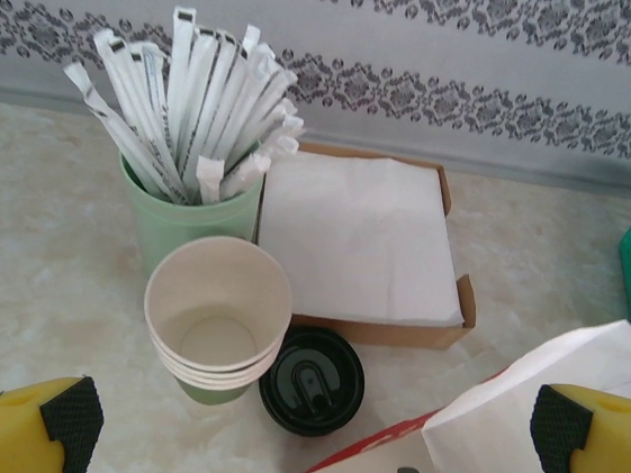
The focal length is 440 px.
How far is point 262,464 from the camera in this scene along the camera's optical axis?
1.186 feet

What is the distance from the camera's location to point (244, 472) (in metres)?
0.356

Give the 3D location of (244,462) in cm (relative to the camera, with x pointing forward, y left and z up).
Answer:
(36.0, 5.8, -18.6)

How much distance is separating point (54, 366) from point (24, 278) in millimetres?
94

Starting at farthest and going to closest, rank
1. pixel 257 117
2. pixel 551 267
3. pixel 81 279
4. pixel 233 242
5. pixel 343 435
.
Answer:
pixel 551 267, pixel 81 279, pixel 343 435, pixel 257 117, pixel 233 242

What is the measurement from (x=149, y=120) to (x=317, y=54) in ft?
0.841

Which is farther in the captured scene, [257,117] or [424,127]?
[424,127]

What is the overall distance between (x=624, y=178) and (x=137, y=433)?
29.38 inches

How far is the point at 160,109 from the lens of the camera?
0.335 m

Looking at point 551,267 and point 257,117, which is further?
point 551,267

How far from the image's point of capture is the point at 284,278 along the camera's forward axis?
0.282 m

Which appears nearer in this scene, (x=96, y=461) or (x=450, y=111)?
(x=96, y=461)

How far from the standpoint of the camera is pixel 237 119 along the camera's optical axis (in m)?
0.332

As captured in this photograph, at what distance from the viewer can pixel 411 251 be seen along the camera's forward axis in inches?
18.05

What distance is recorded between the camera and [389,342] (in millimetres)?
429

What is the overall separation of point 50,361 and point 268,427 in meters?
0.195

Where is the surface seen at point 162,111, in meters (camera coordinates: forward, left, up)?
(0.337, 0.117, 0.095)

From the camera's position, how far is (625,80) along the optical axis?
0.540m

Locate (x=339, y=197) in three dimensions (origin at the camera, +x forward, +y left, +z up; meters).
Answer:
(0.479, -0.025, 0.042)

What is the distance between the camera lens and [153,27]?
482 millimetres

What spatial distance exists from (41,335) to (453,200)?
1.581 feet

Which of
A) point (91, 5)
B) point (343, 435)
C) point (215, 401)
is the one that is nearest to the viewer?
point (215, 401)

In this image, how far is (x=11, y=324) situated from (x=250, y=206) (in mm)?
243
